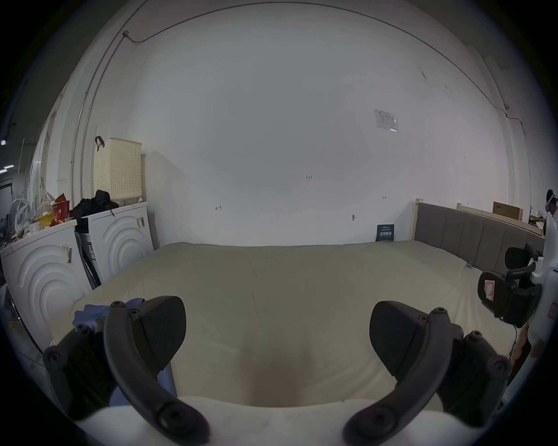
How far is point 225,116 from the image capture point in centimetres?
98.6

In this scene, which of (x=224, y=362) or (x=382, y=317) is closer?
(x=382, y=317)

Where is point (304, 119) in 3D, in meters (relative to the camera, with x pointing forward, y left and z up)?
(0.990, -0.175, 0.727)

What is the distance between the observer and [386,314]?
0.222 ft

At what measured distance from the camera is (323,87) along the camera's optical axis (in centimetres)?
92.4

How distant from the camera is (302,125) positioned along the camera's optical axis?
3.278 ft

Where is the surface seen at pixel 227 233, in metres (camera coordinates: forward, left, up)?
(1.156, 0.377, -0.073)

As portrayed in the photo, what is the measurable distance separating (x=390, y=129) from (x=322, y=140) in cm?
61.6

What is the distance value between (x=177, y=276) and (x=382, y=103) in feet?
5.972

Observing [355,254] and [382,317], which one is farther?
[355,254]

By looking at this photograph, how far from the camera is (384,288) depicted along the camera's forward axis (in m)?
0.542

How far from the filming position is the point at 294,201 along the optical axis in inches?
43.57

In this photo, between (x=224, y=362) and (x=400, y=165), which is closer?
(x=224, y=362)

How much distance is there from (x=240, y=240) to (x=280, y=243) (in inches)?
11.30

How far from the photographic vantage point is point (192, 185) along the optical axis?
1089 millimetres

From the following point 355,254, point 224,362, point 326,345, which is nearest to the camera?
point 224,362

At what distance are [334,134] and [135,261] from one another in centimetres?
165.0

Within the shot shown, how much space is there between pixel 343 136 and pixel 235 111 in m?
0.791

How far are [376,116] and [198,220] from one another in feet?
5.231

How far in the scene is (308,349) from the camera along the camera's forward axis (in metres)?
0.331

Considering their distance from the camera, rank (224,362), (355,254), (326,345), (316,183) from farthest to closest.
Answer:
1. (316,183)
2. (355,254)
3. (326,345)
4. (224,362)

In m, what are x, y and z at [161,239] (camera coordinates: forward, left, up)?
(1.179, 1.012, -0.137)

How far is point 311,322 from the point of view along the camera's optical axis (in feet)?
1.392
